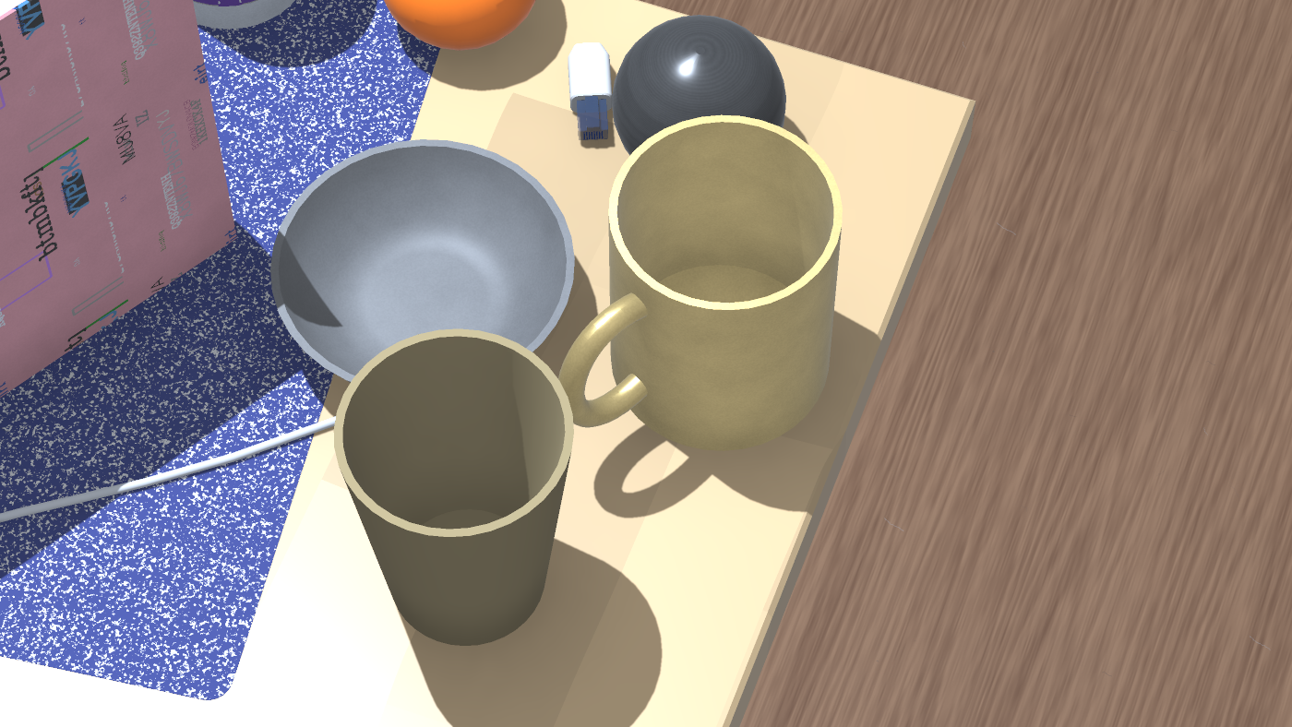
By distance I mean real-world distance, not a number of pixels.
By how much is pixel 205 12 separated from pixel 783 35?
3.993 feet

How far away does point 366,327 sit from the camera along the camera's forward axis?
129.0cm

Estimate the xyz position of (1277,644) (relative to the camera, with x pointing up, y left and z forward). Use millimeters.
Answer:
(-188, -422, 2280)

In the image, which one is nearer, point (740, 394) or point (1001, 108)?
point (740, 394)

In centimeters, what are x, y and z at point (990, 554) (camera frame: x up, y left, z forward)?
(-12.9, -23.4, 231.5)

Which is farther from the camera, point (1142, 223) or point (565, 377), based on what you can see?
point (1142, 223)

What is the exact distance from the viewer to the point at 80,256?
1.249 metres

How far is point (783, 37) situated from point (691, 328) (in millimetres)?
1365

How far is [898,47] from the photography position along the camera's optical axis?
2.534 meters

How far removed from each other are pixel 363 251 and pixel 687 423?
149mm

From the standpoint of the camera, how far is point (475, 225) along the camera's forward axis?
51.49 inches

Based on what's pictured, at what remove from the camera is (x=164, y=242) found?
1281 millimetres

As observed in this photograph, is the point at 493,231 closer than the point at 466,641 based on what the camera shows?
No

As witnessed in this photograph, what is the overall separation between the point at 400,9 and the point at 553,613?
0.255 meters

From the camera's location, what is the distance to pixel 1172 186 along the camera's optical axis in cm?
247.0

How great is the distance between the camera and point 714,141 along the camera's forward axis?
123.4cm

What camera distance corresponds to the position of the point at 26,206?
47.34 inches
